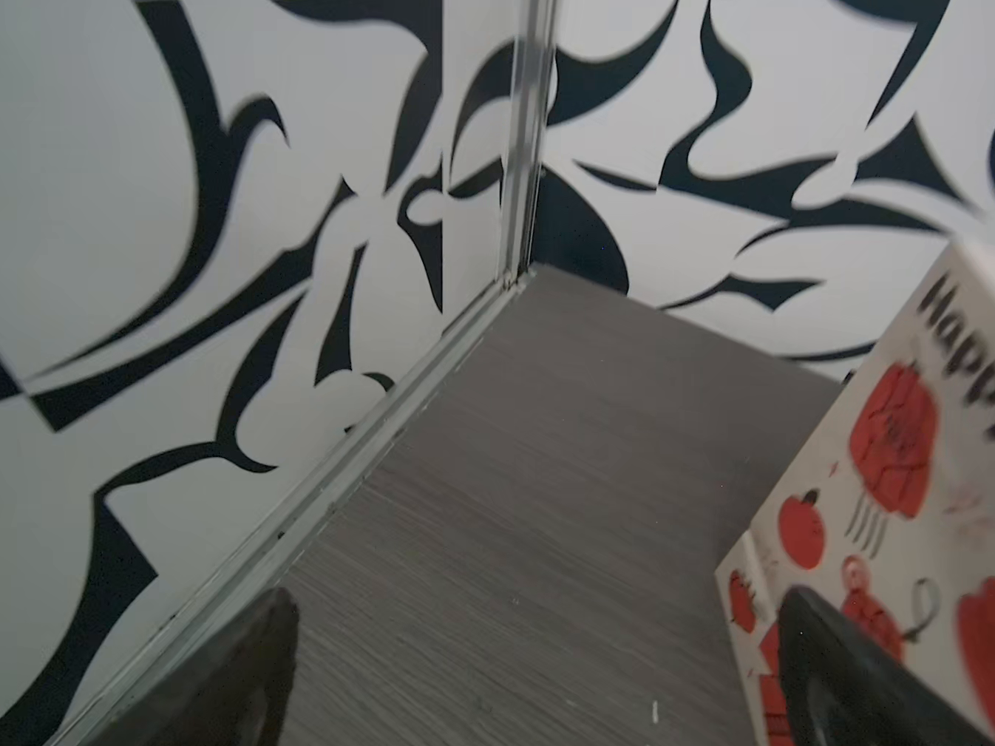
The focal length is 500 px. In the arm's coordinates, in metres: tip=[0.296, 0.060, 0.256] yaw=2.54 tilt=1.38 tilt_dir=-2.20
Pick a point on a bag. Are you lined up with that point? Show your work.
Bag: at (956, 488)
Spot straight below the gripper: below the picture
Error right in the picture ≈ 0.164 m
Error up in the picture ≈ 0.067 m
Picture right, in the arm's axes = (cos(yaw), sin(yaw)) = (cos(2.54), sin(2.54)) = (-0.824, 0.566)
Picture up, in the arm's axes = (-sin(yaw), cos(yaw)) = (-0.566, -0.824)
Move = error right × picture right + error up × picture up = 0.164 × (-0.824, 0.566) + 0.067 × (-0.566, -0.824) = (-0.173, 0.038) m
Goal = tip + move = (0.296, 0.060) + (-0.173, 0.038) = (0.123, 0.098) m
Distance to move = √((-0.173)² + 0.038²) = 0.177 m
Lined up (within 0.02 m)? 0.177 ≥ 0.02, so no
